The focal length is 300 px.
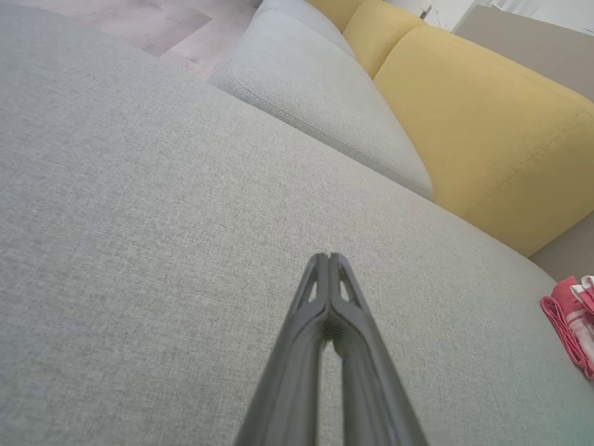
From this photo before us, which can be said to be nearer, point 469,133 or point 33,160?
point 33,160

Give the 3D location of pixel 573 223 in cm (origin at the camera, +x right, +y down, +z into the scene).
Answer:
(69.8, -0.1, 68.6)

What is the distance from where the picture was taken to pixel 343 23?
2450mm

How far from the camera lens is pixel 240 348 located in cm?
16.8

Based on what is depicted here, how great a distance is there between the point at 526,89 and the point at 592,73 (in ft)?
1.346

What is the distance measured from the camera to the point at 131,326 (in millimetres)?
152

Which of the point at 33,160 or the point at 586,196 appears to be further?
the point at 586,196

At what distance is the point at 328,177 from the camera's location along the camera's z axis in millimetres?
351

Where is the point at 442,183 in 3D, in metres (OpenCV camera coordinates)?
(0.386, -0.105, 0.772)

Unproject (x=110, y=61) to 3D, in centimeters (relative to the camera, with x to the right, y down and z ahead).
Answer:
(-18.6, -16.2, 32.0)

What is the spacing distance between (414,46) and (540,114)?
0.835m

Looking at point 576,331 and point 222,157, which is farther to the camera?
point 576,331

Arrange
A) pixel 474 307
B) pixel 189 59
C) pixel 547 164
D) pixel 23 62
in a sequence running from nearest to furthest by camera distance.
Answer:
pixel 23 62, pixel 474 307, pixel 547 164, pixel 189 59

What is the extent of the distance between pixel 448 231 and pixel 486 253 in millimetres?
88

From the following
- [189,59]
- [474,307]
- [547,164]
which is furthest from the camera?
[189,59]

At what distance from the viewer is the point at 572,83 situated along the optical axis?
867 mm

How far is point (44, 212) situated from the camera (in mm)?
171

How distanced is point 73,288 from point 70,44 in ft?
0.926

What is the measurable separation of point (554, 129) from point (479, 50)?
509mm

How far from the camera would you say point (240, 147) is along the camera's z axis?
1.001 ft

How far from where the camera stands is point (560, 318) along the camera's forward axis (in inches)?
14.87

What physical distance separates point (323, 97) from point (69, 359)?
642 millimetres

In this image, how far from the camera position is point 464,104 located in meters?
0.814
